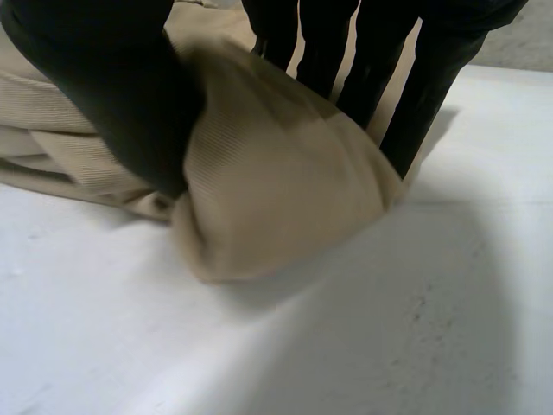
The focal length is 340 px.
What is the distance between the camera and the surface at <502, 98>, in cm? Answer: 25.9 centimeters
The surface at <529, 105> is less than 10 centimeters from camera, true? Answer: no
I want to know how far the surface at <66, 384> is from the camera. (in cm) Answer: 10.6 centimeters
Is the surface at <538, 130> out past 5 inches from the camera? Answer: yes
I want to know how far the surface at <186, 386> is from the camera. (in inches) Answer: 4.1 inches
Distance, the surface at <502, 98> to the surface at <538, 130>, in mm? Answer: 59 millimeters
